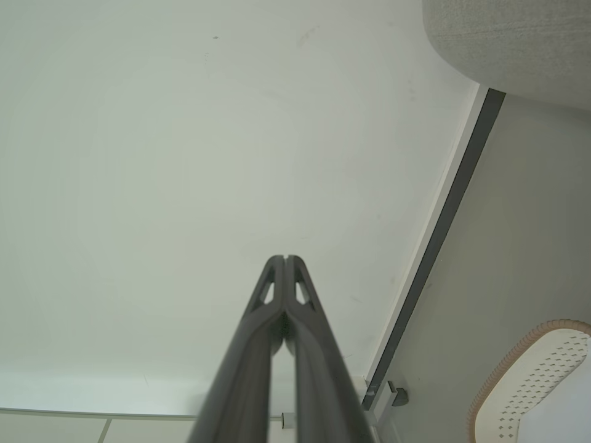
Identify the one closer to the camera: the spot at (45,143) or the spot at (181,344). spot at (45,143)
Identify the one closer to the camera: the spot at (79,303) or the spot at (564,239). spot at (564,239)
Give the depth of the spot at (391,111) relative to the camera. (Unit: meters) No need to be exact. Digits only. 0.65
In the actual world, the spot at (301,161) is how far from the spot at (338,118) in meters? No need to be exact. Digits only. 0.12
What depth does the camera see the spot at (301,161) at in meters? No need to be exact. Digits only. 0.68
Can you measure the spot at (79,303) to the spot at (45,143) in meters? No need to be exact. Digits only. 0.45
